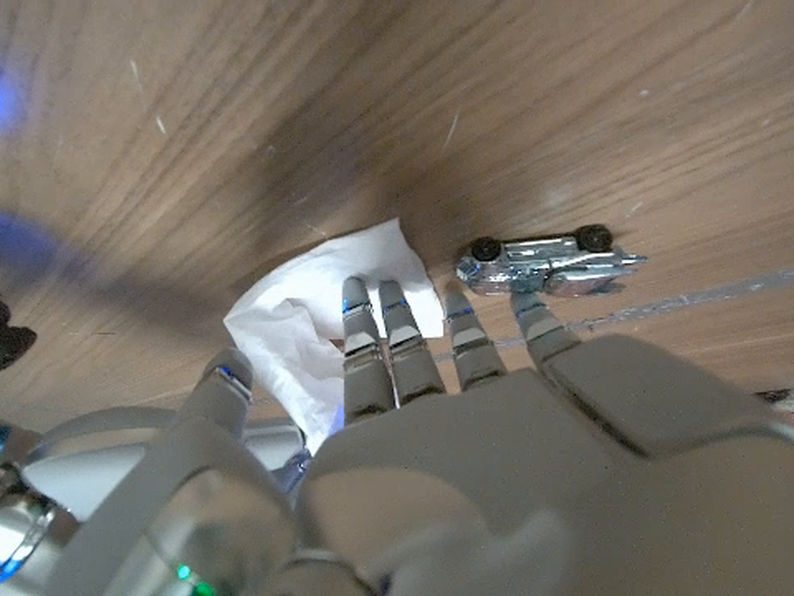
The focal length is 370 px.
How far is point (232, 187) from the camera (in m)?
0.146
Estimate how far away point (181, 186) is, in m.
0.145
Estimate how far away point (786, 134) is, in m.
0.121
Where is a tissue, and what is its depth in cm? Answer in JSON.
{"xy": [311, 323], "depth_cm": 19.9}
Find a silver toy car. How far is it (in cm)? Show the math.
Position in the image: (551, 262)
Edge pixels: (457, 275), (629, 254)
Apparent span = sqrt((629 - 457)^2 + (275 - 254)^2) = 173 px
True span: about 7.9 cm
Distance from the camera = focal length * true span / apparent span = 370 * 7.9 / 173 = 16.9 cm
